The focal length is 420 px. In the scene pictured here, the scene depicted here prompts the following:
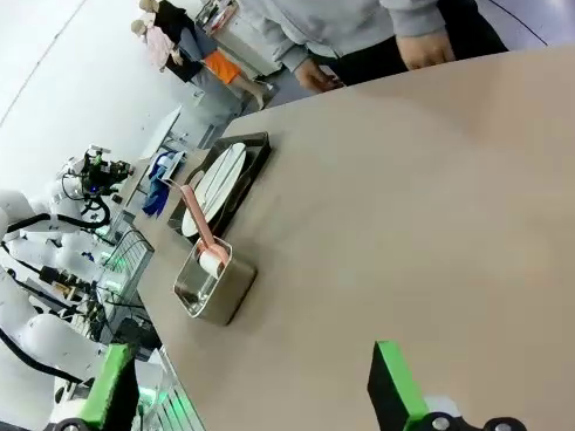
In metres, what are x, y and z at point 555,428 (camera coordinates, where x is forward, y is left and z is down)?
(0.218, -0.182, 0.137)

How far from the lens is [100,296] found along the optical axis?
2131mm

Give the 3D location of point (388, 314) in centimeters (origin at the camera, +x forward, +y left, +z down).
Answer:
(40.1, -9.9, 9.6)

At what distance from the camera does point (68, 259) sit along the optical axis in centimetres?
202.0

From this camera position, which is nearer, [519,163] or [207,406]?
[519,163]

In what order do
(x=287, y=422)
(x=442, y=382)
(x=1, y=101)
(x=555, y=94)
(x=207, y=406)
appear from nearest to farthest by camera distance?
(x=442, y=382) < (x=555, y=94) < (x=287, y=422) < (x=207, y=406) < (x=1, y=101)

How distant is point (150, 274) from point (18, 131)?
373.9 cm

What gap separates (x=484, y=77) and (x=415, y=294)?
0.278m

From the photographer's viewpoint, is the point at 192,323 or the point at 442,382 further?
the point at 192,323

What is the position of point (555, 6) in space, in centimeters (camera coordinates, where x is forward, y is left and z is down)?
(152.3, -124.7, -98.0)

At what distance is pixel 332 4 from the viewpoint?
682 mm

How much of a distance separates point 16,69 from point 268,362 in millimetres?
4607

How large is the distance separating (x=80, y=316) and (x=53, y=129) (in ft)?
7.686

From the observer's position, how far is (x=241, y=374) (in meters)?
0.539

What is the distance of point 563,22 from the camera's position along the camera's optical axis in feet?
4.720

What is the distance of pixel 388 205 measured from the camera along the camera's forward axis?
0.489m

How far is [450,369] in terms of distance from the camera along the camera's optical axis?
314 mm

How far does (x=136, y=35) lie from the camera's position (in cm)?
419.8

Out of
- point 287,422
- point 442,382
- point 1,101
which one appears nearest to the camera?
point 442,382

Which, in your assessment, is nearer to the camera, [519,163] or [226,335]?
[519,163]

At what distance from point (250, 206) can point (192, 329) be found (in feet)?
0.839

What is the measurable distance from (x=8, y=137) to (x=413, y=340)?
4.624m

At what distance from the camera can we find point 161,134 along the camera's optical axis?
4252 millimetres
